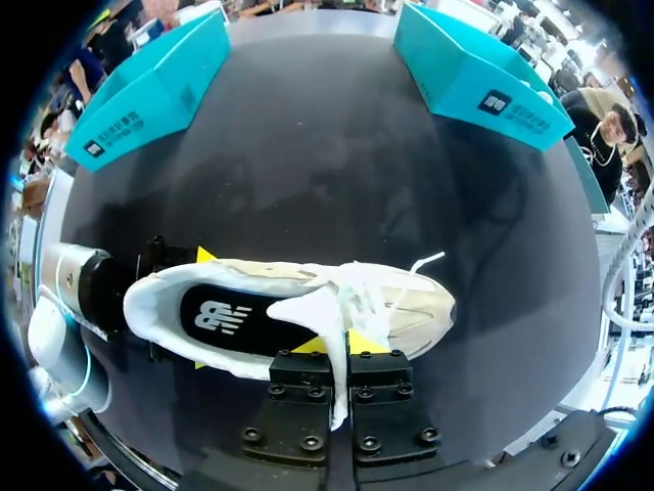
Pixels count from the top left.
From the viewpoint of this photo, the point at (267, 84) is 27.5 centimetres away.
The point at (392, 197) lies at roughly 25.1 centimetres from the camera.
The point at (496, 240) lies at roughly 25.4 centimetres from the camera.
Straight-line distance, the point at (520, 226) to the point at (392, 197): 23.7 centimetres.
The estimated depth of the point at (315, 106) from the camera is 26.9 centimetres.
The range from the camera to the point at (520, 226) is 26.5 centimetres.
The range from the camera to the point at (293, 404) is 6.1 centimetres.
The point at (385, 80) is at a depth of 29.5 centimetres.
